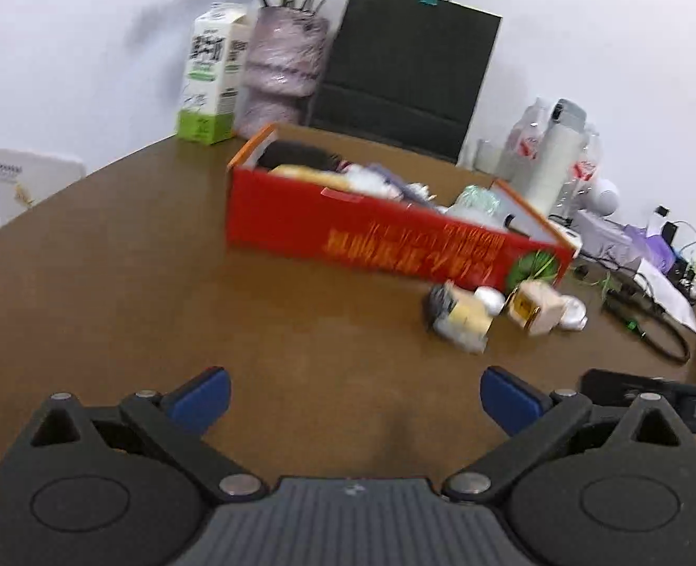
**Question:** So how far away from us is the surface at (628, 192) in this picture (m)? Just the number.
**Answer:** 0.708

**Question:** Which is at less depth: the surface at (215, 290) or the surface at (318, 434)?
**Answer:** surface at (318, 434)

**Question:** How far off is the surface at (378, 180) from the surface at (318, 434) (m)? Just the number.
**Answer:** 0.272

